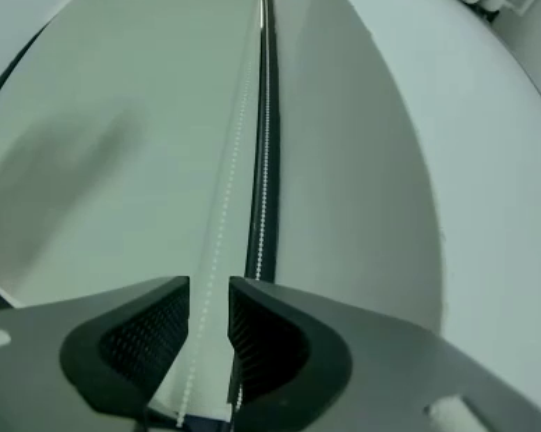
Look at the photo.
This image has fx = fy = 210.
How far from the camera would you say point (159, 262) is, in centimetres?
25.8 centimetres

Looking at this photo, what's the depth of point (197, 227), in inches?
11.1 inches

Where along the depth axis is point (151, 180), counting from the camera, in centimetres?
27.5 centimetres

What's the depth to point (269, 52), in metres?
0.387 metres

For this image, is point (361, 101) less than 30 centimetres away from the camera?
Yep

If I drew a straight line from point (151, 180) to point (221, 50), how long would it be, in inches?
12.9 inches

